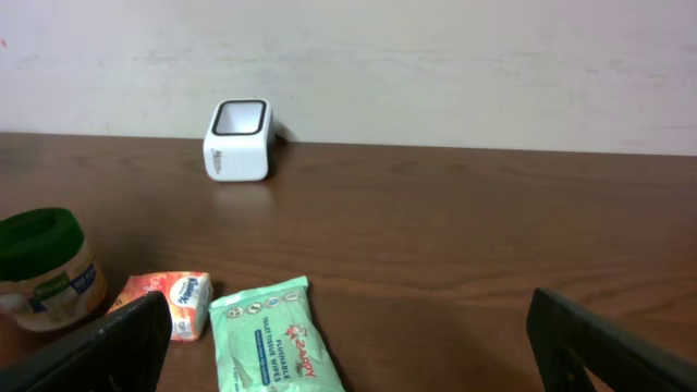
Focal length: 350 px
How far are the tips of the gripper jaws from the green-lidded jar at pixel column 51, row 279? 11.3 inches away.
Moving forward 3 inches along where it's aimed, does the hand stay short of the small orange tissue pack at pixel column 185, row 288? (Y/N) Y
How far does the TCP still need to travel forward to reach the level of the white barcode scanner at pixel column 237, row 142? Close to 15.4 inches.
State whether the small orange tissue pack at pixel column 185, row 288 appears left or right of the gripper. Left, that's it.
Is the white barcode scanner at pixel column 237, row 142 left or right of the robot hand? Left!
